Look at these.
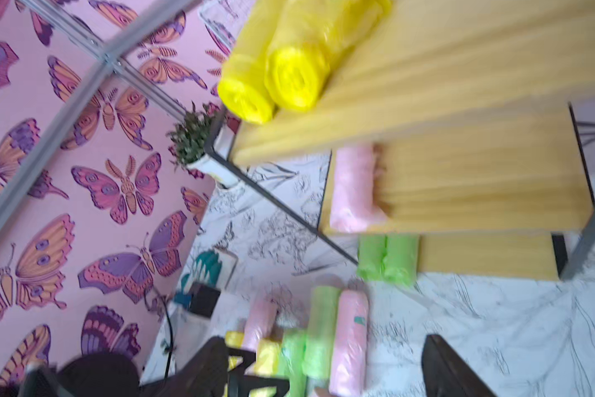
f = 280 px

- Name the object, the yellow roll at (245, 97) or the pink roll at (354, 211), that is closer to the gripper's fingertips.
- the yellow roll
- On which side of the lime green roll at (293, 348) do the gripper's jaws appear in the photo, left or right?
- right
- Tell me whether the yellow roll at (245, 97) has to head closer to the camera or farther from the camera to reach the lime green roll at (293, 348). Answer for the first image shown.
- farther
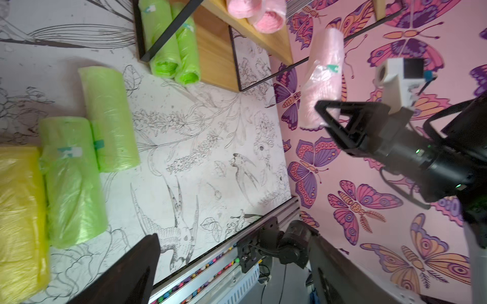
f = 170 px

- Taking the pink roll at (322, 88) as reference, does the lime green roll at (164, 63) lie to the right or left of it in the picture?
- left
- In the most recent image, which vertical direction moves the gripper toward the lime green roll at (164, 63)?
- up
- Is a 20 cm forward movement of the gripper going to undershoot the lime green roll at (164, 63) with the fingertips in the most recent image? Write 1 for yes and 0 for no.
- 1
